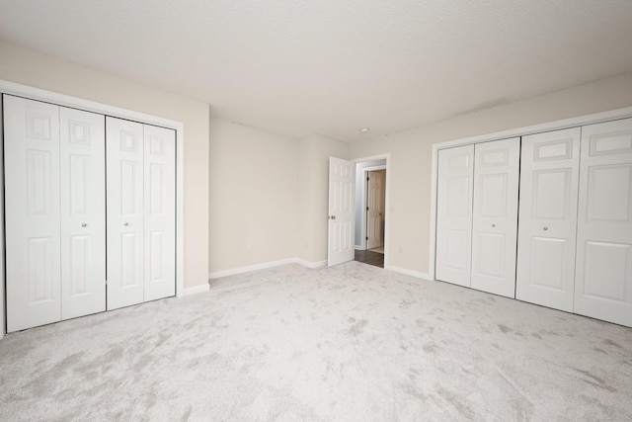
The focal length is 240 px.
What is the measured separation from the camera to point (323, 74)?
2.44 metres

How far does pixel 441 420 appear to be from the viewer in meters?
1.36

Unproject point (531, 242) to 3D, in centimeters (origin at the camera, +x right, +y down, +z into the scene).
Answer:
(272, 40, 303)

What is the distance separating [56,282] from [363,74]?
3663mm

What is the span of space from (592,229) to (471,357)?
2.16 m

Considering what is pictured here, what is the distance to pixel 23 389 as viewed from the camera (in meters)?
1.53

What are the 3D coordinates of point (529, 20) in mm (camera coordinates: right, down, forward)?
(1515, -1350, 1700)

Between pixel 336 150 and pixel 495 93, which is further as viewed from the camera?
pixel 336 150

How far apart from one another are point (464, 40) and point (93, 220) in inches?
151

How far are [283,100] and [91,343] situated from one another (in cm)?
312

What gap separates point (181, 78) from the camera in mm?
2564

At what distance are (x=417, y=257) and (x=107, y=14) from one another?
14.9 ft

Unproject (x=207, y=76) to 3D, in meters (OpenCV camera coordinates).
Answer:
(-1.13, -1.41, 2.52)

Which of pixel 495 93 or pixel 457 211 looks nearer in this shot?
pixel 495 93

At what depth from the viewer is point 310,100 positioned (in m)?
3.04

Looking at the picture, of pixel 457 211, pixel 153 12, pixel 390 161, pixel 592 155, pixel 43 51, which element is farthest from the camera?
pixel 390 161

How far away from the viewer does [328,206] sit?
4766mm

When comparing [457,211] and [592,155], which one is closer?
[592,155]

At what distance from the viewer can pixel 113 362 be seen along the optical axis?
1806 millimetres

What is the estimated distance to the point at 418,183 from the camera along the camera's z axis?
4051 mm

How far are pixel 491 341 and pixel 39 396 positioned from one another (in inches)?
131

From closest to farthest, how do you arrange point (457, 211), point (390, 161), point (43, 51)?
point (43, 51), point (457, 211), point (390, 161)

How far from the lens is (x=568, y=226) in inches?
109
